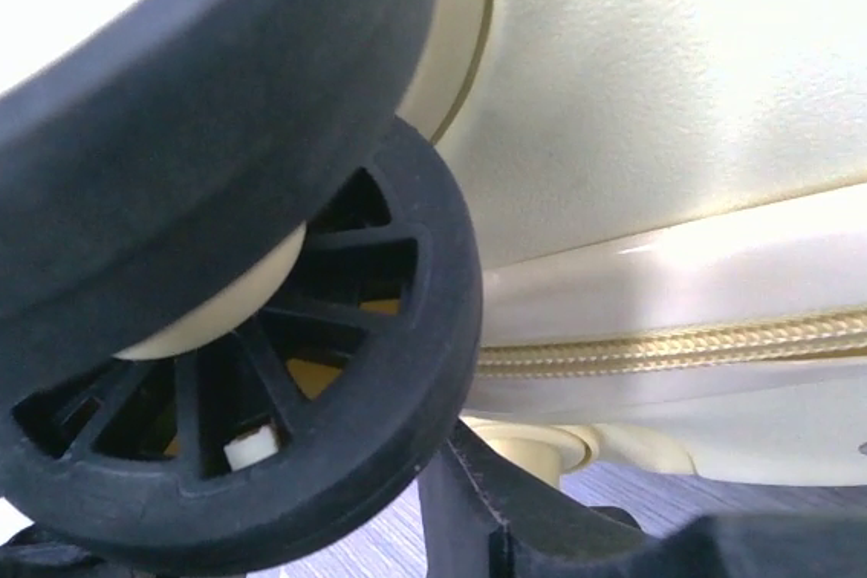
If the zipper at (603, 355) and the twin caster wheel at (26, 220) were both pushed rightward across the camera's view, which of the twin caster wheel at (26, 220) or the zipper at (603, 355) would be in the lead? the zipper
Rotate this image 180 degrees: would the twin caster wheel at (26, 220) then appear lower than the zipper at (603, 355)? yes
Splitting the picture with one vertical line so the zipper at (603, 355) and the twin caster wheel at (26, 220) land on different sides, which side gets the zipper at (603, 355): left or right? right
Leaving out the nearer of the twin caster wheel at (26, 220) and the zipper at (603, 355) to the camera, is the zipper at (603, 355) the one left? yes
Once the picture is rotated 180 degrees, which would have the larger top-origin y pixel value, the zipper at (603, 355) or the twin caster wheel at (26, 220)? the twin caster wheel
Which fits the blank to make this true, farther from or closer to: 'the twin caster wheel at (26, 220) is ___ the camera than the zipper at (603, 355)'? closer to
